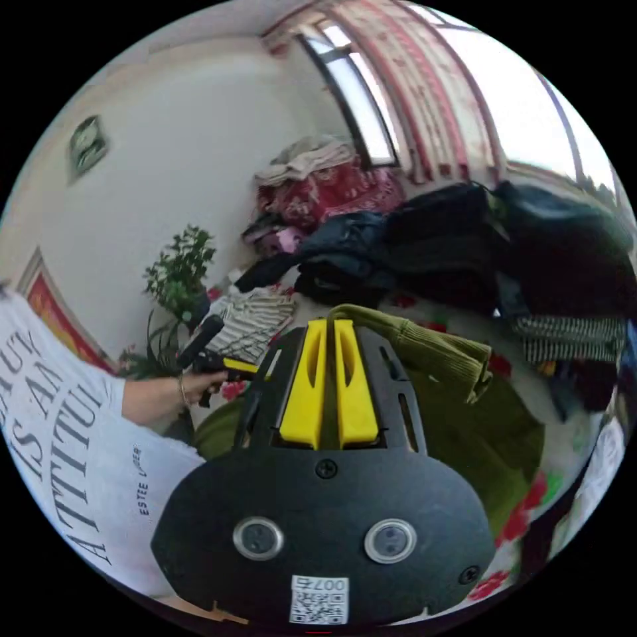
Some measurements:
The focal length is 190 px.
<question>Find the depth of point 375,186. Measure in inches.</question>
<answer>Approx. 51.2 in</answer>
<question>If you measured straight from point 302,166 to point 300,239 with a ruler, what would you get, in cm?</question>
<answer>Approx. 49.4 cm</answer>
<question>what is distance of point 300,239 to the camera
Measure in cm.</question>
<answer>Approx. 115.0 cm</answer>
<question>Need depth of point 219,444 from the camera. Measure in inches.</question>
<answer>Approx. 14.3 in</answer>
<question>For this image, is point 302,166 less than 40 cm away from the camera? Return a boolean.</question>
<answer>False</answer>
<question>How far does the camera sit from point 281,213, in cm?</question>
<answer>Approx. 112.0 cm</answer>
